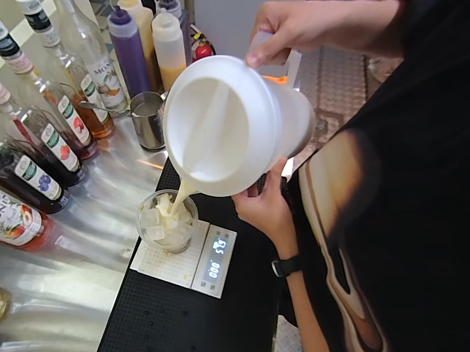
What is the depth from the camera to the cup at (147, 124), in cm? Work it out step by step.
Edge pixels: (147, 91), (148, 150)
Physical size parallel to the image plane ≈ 14.5 cm
Apparent size = √((148 − 147)² + (150 − 91)²) = 59 px
Focal length ≈ 240 px
Distance from the camera = focal length × physical size / apparent size = 240 × 14.5 / 59 = 59.0 cm
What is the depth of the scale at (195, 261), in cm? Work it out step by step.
Edge pixels: (140, 241), (228, 270)
Physical size parallel to the image plane ≈ 18.9 cm
Apparent size = √((228 − 140)² + (270 − 241)²) = 93 px
Distance from the camera = focal length × physical size / apparent size = 240 × 18.9 / 93 = 48.8 cm
